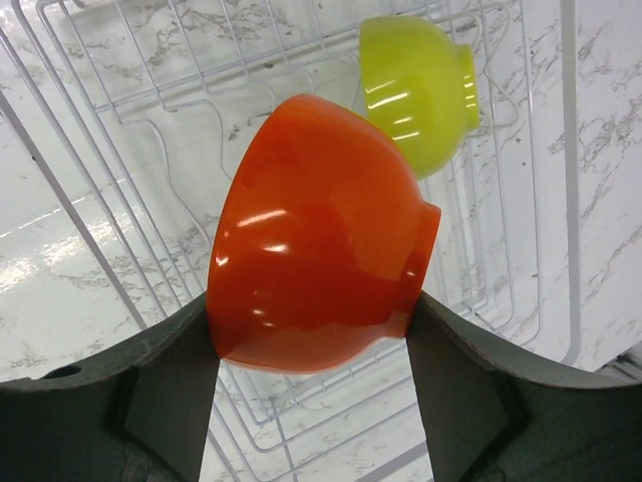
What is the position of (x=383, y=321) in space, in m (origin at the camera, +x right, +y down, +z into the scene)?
(0.020, 0.025, 0.125)

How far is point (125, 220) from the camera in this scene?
11.72 inches

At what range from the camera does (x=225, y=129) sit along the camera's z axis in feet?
0.98

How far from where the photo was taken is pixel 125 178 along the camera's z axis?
28.8 centimetres

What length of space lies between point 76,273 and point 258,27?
230 mm

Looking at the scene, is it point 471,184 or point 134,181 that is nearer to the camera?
point 134,181

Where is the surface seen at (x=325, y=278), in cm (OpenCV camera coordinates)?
(0.2, 1.0, 11.2)

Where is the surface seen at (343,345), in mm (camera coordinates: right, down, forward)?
(8, 32, 123)

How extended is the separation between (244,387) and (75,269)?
0.18 m

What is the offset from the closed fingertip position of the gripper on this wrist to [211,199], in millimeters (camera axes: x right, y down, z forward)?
(-85, -55, 164)

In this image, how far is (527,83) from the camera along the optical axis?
1.222 feet

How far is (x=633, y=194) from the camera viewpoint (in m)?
0.47

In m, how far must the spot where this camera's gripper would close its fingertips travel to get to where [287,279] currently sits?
0.04

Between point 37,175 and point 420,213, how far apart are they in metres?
0.27

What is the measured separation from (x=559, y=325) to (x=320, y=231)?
1.707 feet

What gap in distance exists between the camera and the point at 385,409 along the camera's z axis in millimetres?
455

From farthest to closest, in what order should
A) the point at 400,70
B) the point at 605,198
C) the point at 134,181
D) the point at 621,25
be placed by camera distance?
the point at 605,198 > the point at 621,25 > the point at 134,181 > the point at 400,70

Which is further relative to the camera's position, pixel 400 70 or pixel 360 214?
pixel 400 70

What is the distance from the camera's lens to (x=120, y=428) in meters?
0.07

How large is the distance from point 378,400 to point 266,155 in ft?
1.31

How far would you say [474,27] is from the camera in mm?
339

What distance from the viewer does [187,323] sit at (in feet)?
0.34

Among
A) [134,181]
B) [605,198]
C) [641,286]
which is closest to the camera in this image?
[134,181]

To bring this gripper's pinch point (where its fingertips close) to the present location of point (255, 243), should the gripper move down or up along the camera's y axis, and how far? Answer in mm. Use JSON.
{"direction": "up", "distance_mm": 20}

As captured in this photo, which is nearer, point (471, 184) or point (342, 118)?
point (342, 118)

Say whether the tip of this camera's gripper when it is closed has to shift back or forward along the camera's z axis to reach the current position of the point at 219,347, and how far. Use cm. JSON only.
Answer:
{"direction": "back", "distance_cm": 2.5}

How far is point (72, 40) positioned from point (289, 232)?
0.802ft
